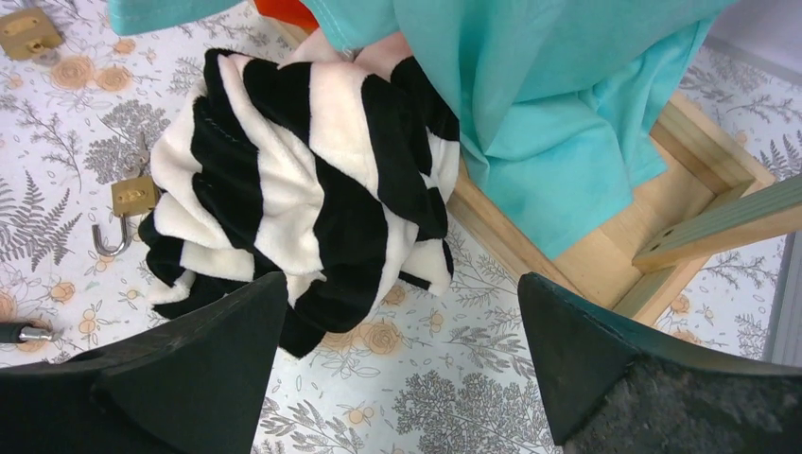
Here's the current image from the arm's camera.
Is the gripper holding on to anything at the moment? No, it doesn't appear to be holding anything.
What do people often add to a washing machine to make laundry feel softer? Fabric softener.
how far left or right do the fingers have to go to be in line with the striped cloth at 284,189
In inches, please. 3.6 inches left.
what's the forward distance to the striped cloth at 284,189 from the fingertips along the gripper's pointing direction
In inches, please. Around 5.6 inches.
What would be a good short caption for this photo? Crumpled cloths and padlocks on a leafy-patterned tabletop.
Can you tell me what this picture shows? A crumpled black-and-white striped cloth lies on a botanical-patterned surface beside a turquoise cloth draped over a wooden frame or box, with brass padlocks off to the left.
